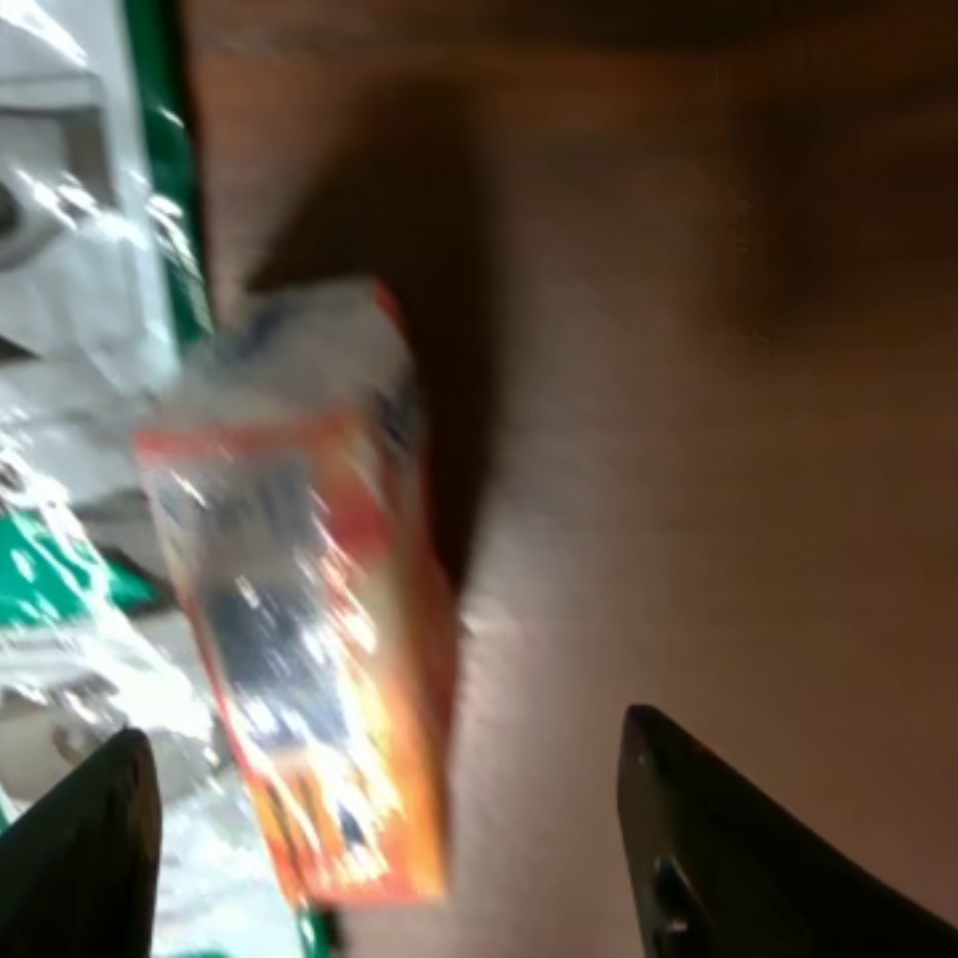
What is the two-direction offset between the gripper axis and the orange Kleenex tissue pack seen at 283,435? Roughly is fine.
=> left 1 centimetre, up 4 centimetres
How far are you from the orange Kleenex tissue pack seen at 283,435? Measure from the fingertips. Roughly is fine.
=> roughly 4 centimetres
